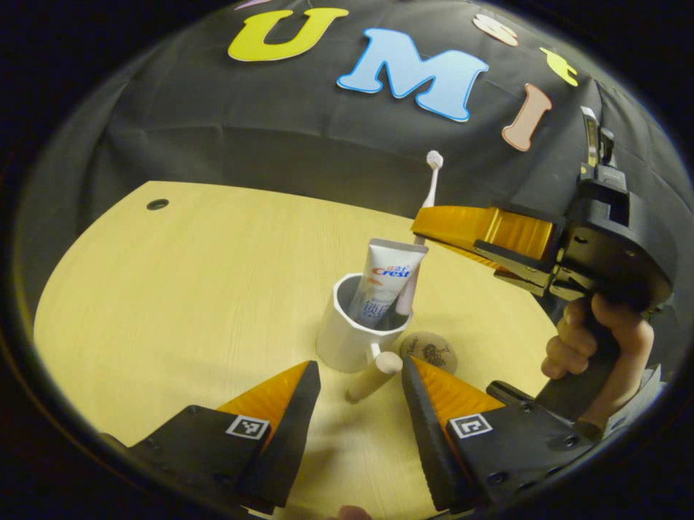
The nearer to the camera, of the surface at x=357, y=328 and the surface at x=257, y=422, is the surface at x=257, y=422.
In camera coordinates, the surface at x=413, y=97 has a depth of 44.0 cm.
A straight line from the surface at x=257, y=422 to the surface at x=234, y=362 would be 18.9 cm long.
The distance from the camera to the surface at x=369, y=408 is 21.7 cm.
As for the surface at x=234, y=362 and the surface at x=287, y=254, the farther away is the surface at x=287, y=254.
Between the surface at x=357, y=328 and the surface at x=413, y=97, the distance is 62.1 cm.
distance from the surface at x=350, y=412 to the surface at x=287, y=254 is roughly 29.9 cm
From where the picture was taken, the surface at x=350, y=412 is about 20.9 cm away.
